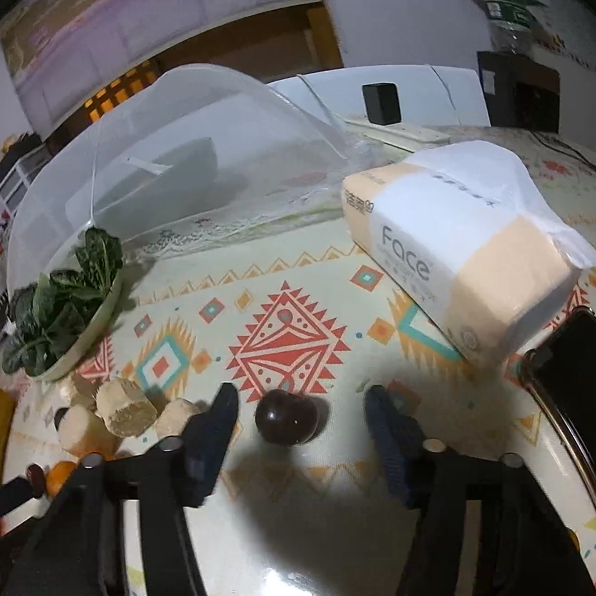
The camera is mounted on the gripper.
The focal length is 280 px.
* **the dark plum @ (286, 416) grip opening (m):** 0.028
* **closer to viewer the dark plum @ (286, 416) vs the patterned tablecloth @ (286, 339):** dark plum
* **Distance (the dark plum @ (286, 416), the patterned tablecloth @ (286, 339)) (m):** 0.062
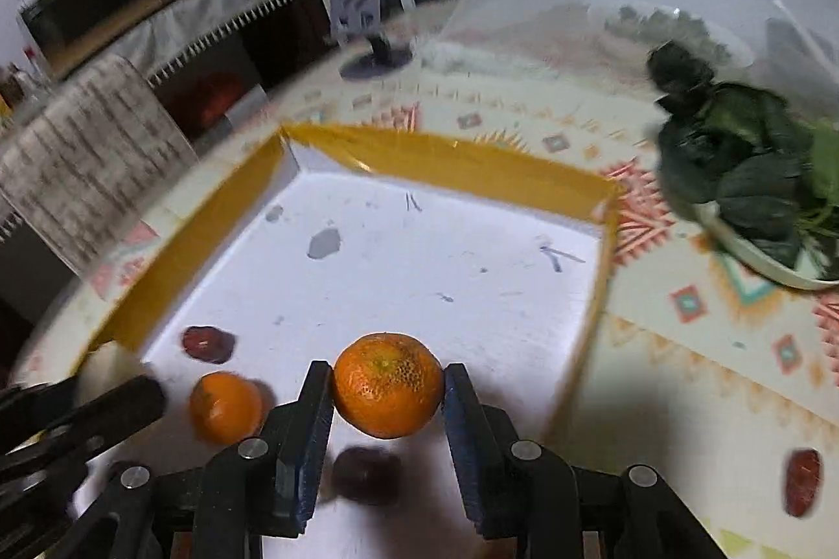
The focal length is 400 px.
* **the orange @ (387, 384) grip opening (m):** 0.032
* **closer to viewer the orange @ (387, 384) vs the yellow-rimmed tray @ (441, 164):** orange
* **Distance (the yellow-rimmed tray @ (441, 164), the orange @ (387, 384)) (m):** 0.154
